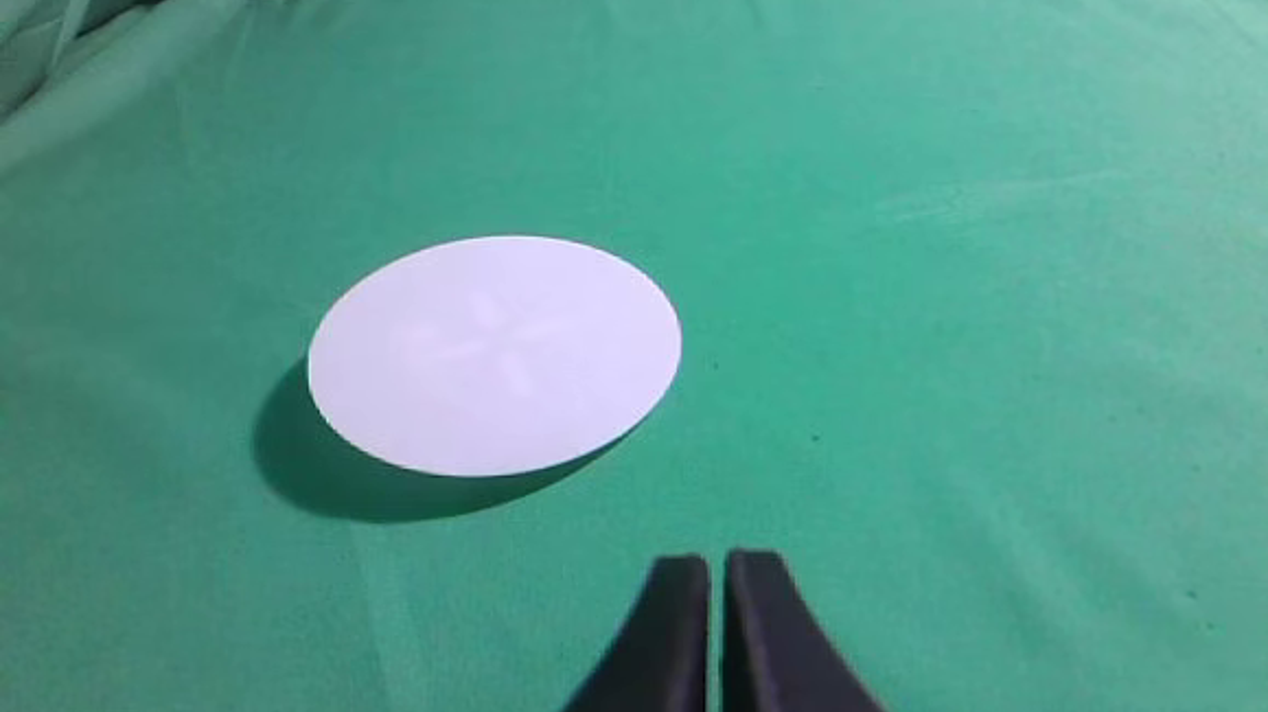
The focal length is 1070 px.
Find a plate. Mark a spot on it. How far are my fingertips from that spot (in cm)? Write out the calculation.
Where the fingertips would meet: pixel (721, 637), depth: about 12.0 cm
Plate: pixel (493, 353), depth: about 34.4 cm
Ahead = object depth - fingertip depth = 34.4 - 12.0 = 22.4 cm
Right of the fingertips: about -6.9 cm
Down from the fingertips: about -3.2 cm
Straight-line distance = sqrt(ahead^2 + right^2 + down^2) = sqrt(22.4^2 + (-6.9)^2 + (-3.2)^2) = 23.7 cm
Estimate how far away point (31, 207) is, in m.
0.470
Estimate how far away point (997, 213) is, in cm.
38.4
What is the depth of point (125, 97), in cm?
54.9
